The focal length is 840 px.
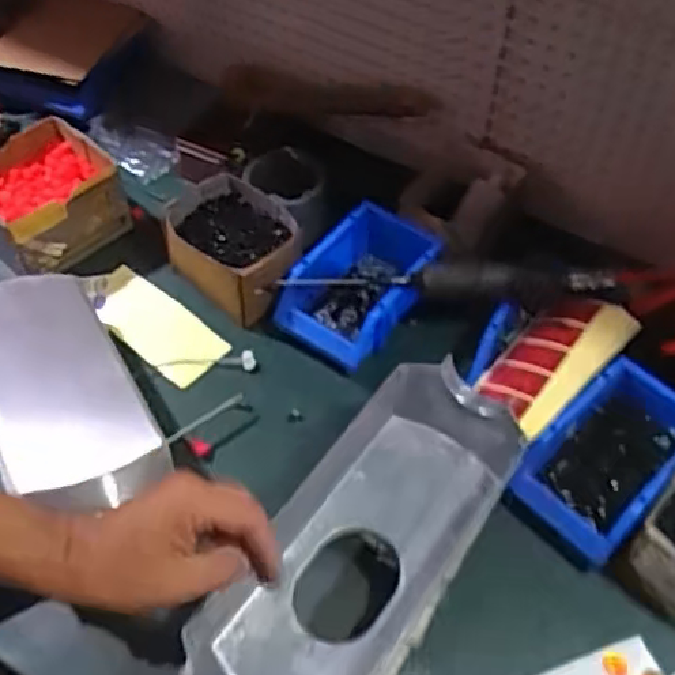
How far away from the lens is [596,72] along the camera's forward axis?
898 mm

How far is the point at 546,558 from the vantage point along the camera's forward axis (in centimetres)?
80.1

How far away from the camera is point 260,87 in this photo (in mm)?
1145

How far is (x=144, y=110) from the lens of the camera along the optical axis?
1.229 m

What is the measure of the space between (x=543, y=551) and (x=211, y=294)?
1.516 ft

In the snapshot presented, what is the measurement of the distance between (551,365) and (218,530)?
445mm

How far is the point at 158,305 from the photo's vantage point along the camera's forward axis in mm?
1009

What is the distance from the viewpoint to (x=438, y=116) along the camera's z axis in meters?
1.013

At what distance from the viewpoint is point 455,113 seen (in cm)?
101.8

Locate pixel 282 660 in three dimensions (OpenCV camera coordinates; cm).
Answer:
(-4.3, 25.7, 68.1)

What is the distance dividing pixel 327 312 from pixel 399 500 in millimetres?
285

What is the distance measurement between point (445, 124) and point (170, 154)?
0.377 m

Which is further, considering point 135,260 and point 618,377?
point 135,260

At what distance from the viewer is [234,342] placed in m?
0.965

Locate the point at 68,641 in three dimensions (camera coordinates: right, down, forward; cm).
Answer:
(-23.6, 26.8, 76.1)

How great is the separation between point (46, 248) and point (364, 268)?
14.56 inches

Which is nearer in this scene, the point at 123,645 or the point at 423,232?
the point at 123,645

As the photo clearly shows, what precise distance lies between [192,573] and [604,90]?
68.9 centimetres

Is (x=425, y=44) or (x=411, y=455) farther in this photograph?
(x=425, y=44)

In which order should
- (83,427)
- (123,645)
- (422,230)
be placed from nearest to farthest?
1. (123,645)
2. (83,427)
3. (422,230)

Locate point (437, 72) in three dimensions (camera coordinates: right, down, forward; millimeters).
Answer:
(120, -319, 1002)

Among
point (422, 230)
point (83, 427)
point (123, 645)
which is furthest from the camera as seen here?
point (422, 230)

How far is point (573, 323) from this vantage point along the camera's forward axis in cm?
87.4
